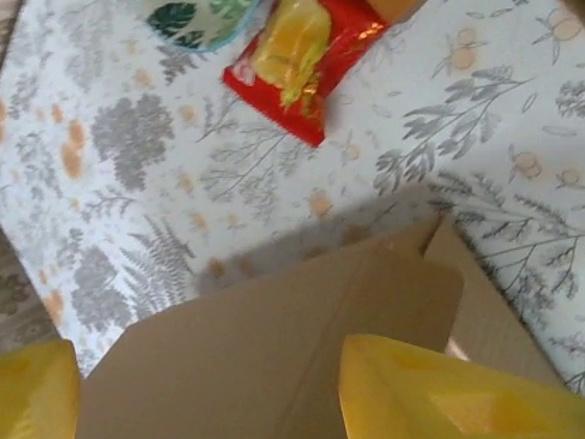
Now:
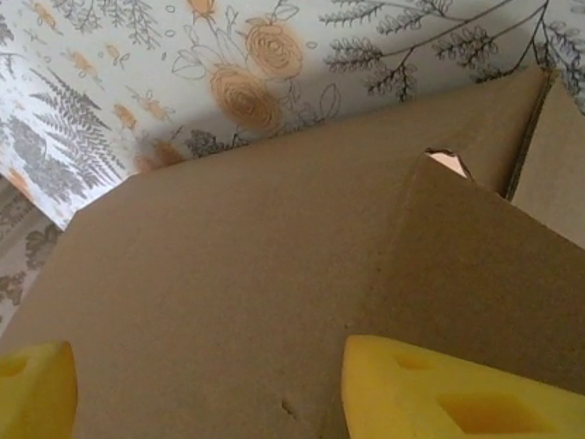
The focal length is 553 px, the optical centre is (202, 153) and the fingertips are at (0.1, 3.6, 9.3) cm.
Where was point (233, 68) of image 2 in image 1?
[325, 252]
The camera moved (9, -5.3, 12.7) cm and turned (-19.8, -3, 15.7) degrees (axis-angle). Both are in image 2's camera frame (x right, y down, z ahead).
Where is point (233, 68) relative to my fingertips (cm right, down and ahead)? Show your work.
In image 1: (325, 252)
Lens distortion: small
Without the rotation = (325, 252) rotated by (19.8, 3, -15.7) degrees = (353, 19)
Shift in x = 353 - 233 = 120 px
Pixels from centre = 353 - 202 = 151 px
Depth = (focal length * move right - pixels from centre * move ahead) / shift = (553 * 9 - 151 * 12.7) / 120 = (4977 - 1917.7) / 120 = 3059.3 / 120 = 25.5 cm
Right of the camera = (x - centre x) * depth / focal length = (233 - 202) * 25.5 / 553 = 1.4 cm
Down from the camera = (y - centre y) * depth / focal length = (68 - 153) * 25.5 / 553 = -3.9 cm
From the fingertips = (right, down, depth) - fingertips = (1.4, -3.9, 25.5) - (0.1, 3.6, 9.3) = (1.3, -7.5, 16.2) cm
If I closed now, would that point be between the fingertips? no
